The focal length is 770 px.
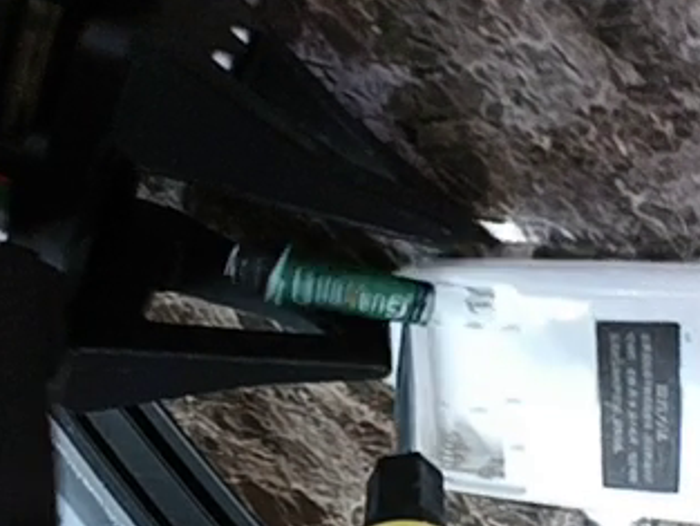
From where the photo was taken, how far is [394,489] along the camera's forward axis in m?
0.115

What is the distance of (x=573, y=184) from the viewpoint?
157mm

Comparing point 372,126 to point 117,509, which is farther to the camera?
point 117,509

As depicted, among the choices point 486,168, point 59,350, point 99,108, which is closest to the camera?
point 59,350

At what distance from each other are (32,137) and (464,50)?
92 millimetres

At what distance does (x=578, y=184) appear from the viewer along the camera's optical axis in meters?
0.157

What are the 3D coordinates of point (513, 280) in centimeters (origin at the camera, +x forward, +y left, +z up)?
(15.4, -3.3, -0.4)

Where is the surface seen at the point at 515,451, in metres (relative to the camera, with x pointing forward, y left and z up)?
(0.161, -0.036, -0.041)

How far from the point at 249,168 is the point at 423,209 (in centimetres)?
3.9

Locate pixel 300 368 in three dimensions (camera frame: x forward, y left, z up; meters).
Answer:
(0.167, 0.011, -0.023)

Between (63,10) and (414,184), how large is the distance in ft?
0.259

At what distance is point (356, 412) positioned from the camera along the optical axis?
0.203 meters

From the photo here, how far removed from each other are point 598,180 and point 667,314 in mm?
34

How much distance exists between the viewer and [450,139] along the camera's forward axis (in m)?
0.171

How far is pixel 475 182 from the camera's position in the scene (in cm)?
17.0

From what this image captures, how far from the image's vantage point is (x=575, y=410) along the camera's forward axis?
0.150 meters

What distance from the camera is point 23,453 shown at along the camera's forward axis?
7.4 centimetres

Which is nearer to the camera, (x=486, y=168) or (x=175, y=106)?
(x=175, y=106)

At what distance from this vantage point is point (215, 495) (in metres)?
0.244

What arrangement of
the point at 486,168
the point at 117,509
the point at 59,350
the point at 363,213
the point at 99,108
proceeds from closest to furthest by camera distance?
the point at 59,350, the point at 99,108, the point at 363,213, the point at 486,168, the point at 117,509

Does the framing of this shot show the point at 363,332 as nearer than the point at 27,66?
No

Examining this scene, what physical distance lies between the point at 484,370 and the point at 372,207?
0.146 ft

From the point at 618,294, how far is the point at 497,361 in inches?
1.24
